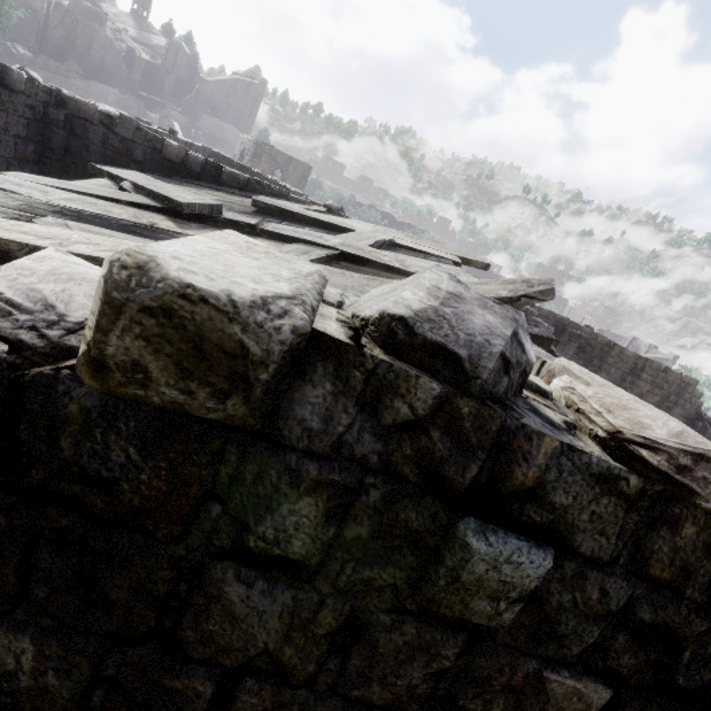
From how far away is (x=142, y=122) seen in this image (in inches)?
545

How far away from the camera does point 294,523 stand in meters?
1.28

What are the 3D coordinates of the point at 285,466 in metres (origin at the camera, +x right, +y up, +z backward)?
(-0.20, -0.31, -1.21)

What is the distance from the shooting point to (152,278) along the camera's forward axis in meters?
0.93

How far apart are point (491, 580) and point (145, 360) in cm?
117

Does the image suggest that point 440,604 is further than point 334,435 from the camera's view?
Yes

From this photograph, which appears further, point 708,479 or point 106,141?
point 106,141

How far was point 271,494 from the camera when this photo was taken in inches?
48.9

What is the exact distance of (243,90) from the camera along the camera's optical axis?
74568 millimetres

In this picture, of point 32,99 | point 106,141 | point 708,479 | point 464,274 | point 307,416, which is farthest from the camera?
point 106,141

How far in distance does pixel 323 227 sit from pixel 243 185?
2837 mm

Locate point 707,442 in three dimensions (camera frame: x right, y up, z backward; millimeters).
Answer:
(1149, -280, -1373)

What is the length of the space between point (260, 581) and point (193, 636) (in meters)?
0.32

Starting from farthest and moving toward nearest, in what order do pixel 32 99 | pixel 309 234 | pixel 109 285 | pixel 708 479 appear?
pixel 32 99, pixel 309 234, pixel 708 479, pixel 109 285

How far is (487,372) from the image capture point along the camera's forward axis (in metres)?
1.18

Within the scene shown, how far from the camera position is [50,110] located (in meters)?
9.33

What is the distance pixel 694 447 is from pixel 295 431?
121 cm

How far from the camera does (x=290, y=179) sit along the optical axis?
42.1m

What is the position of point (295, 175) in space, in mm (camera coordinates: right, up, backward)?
(-5884, 17907, -42182)

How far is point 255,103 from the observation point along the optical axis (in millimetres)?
76735

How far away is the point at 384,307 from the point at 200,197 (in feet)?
22.9

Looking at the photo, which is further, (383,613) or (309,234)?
(309,234)

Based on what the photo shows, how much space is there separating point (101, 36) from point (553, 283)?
78.6m
